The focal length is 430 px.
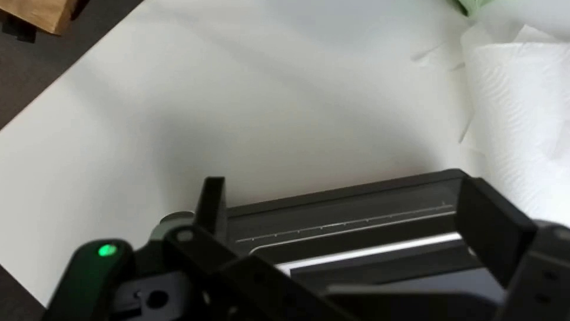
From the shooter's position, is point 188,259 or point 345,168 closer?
point 188,259

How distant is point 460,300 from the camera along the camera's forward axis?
0.321ft

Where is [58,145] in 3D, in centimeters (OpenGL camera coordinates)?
(-27.6, 1.8, -51.0)

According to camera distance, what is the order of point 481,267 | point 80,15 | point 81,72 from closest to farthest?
point 481,267
point 81,72
point 80,15

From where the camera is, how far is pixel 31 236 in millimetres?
532

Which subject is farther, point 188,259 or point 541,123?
point 541,123

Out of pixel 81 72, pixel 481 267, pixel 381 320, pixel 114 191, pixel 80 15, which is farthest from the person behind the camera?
pixel 80 15

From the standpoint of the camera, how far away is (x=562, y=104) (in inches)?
20.17

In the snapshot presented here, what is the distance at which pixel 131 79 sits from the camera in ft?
1.64

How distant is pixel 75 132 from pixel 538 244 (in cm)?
50.8

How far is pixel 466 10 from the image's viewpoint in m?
0.49

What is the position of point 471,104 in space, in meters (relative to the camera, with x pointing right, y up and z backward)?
(0.224, 0.068, -0.532)

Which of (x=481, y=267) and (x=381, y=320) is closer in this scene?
(x=381, y=320)

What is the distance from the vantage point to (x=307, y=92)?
1.688 ft

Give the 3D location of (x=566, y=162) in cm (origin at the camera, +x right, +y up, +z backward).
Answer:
(32.5, -0.1, -52.0)

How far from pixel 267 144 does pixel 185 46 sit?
0.493 ft

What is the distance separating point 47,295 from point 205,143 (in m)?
0.29

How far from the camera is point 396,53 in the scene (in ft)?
1.68

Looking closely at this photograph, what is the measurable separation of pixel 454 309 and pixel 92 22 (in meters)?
1.37

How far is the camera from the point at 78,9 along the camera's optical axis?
0.53 meters

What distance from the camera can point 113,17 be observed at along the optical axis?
1.24m

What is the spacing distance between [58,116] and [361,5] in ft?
1.25

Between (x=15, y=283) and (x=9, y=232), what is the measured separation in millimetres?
487
